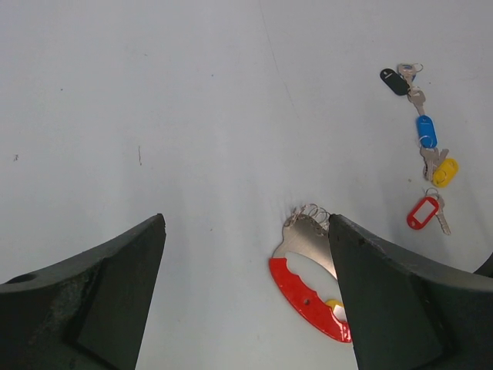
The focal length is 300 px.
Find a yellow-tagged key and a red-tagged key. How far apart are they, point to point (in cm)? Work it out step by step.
Yellow-tagged key: pixel (445, 171), depth ≈ 37.8 cm
Red-tagged key: pixel (425, 210), depth ≈ 36.5 cm
Offset in the image plane ≈ 5.8 cm
Depth offset = 37.8 - 36.5 = 1.3 cm
Straight-line distance = √(offset in the image plane² + depth offset²) = √(5.8² + 1.3²) = 5.9 cm
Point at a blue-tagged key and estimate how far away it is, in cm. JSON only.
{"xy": [427, 135], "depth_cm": 39.4}
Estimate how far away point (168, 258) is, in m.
0.32
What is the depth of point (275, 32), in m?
0.42
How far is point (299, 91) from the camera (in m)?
0.40
